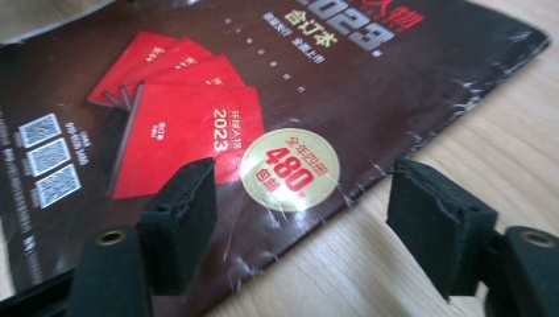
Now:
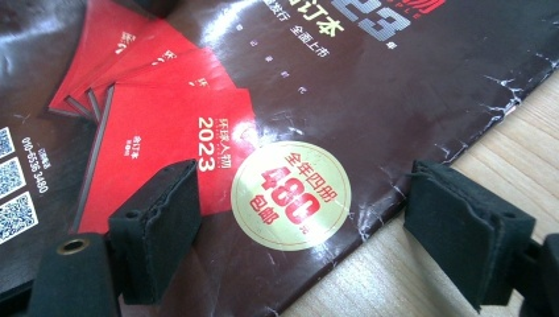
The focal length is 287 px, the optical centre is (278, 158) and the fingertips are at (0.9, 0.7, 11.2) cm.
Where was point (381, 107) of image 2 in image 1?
[363, 102]
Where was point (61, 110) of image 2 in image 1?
[98, 101]
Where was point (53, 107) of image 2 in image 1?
[92, 99]
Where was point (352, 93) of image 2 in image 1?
[342, 91]
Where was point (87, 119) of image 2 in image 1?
[120, 109]
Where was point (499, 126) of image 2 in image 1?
[460, 119]
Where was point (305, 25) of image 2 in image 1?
[304, 38]
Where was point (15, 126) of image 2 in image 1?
[60, 113]
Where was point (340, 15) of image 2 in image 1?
[334, 30]
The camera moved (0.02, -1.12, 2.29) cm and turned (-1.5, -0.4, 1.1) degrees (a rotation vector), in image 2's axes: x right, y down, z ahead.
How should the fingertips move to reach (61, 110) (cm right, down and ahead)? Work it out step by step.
Match in image 1: (98, 101)
Lens distortion: small
Without the rotation = (98, 101) rotated by (1.5, 0.4, -1.1) degrees = (99, 97)
Shift in x = 99 - 61 = 38 px
Pixels from centre = 99 - 278 = -179 px
Depth = (focal length · move right - pixels from centre · move ahead) / shift = (287 · 0.02 - (-179) · 2.29) / 38 = (5.74 - (-409.91)) / 38 = 415.65 / 38 = 10.9 cm
Right of the camera = (x - centre x) · depth / focal length = (61 - 278) · 10.9 / 287 = -8.2 cm
Down from the camera = (y - centre y) · depth / focal length = (110 - 158) · 10.9 / 287 = -1.8 cm
From the fingertips = (right, down, depth) - fingertips = (-8.2, -1.8, 10.9) - (0.9, 0.7, 11.2) = (-9.1, -2.5, -0.3) cm
Is that point where the fingertips would close? no
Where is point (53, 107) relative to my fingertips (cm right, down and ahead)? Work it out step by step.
Match in image 1: (92, 99)
Lens distortion: small
Without the rotation = (92, 99) rotated by (1.5, 0.4, -1.1) degrees = (93, 95)
Shift in x = 93 - 53 = 40 px
Pixels from centre = 93 - 278 = -185 px
Depth = (focal length · move right - pixels from centre · move ahead) / shift = (287 · 0.02 - (-185) · 2.29) / 40 = (5.74 - (-423.65)) / 40 = 429.39 / 40 = 10.7 cm
Right of the camera = (x - centre x) · depth / focal length = (53 - 278) · 10.7 / 287 = -8.4 cm
Down from the camera = (y - centre y) · depth / focal length = (107 - 158) · 10.7 / 287 = -1.9 cm
From the fingertips = (right, down, depth) - fingertips = (-8.4, -1.9, 10.7) - (0.9, 0.7, 11.2) = (-9.3, -2.6, -0.5) cm
Is that point where the fingertips would close? no
